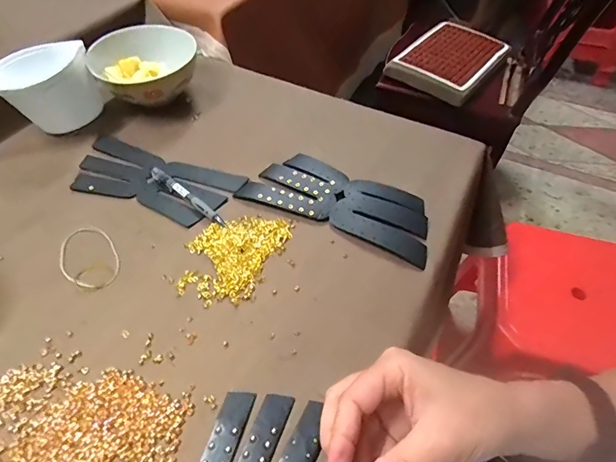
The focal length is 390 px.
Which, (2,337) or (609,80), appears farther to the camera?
(609,80)

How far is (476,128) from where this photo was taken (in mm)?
1107

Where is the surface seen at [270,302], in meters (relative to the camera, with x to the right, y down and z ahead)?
(-0.037, 0.071, 0.387)

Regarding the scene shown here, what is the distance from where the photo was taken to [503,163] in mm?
1474

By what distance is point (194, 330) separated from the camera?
0.367 meters

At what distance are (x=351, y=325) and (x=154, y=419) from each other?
7.40 inches

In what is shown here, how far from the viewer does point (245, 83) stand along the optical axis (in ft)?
1.949

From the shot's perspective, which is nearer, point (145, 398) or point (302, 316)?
point (145, 398)

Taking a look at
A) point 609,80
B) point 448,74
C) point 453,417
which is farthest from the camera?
point 609,80

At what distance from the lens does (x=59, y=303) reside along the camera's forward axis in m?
0.383

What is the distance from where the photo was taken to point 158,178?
485 millimetres

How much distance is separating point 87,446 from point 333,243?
0.283 m

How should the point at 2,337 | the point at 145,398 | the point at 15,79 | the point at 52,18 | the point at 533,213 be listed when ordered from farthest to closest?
the point at 533,213, the point at 52,18, the point at 15,79, the point at 2,337, the point at 145,398

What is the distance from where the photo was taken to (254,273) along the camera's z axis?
0.404 metres

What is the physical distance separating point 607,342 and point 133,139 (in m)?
0.832

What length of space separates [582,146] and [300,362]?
5.533ft

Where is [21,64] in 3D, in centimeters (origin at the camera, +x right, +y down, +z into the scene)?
(-37.4, -21.7, 50.6)

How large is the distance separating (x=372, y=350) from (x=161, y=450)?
0.632 feet

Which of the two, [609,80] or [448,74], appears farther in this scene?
[609,80]

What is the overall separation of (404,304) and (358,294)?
0.153 feet

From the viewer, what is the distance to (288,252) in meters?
0.423

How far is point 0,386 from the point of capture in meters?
0.331

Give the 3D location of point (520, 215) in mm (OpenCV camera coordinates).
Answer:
(746, -56, 1364)
